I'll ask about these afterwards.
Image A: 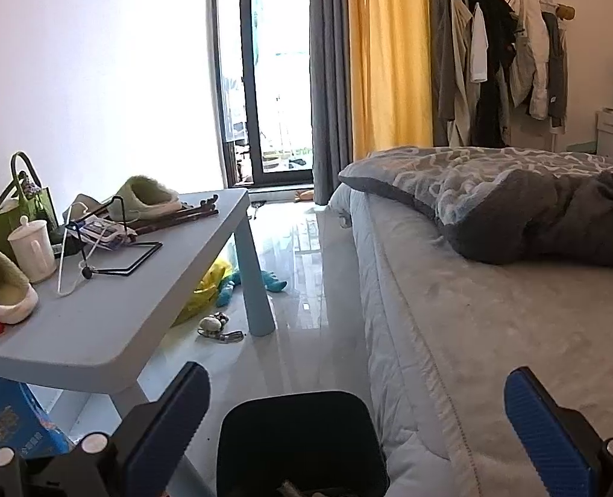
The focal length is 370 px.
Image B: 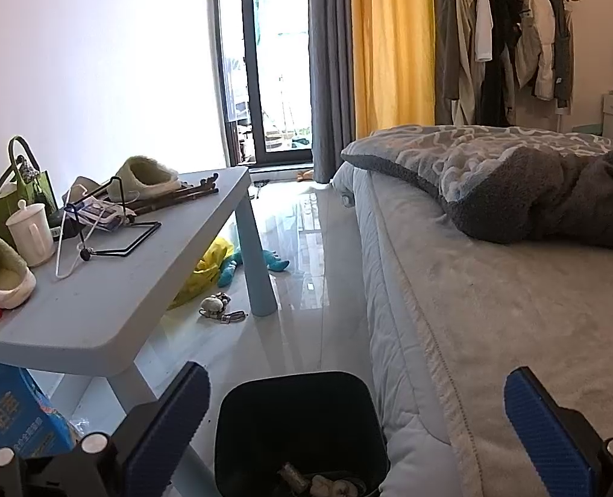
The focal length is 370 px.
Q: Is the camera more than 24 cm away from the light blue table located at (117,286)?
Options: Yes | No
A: Yes
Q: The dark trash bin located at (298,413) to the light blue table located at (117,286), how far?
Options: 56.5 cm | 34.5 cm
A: 34.5 cm
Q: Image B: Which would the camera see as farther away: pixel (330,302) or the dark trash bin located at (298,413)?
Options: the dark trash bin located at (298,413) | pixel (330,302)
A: pixel (330,302)
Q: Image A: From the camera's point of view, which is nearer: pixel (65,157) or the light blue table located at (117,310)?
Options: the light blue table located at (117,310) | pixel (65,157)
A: the light blue table located at (117,310)
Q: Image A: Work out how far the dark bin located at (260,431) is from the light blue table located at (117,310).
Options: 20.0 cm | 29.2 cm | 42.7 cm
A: 29.2 cm
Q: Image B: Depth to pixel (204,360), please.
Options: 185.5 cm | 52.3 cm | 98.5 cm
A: 98.5 cm
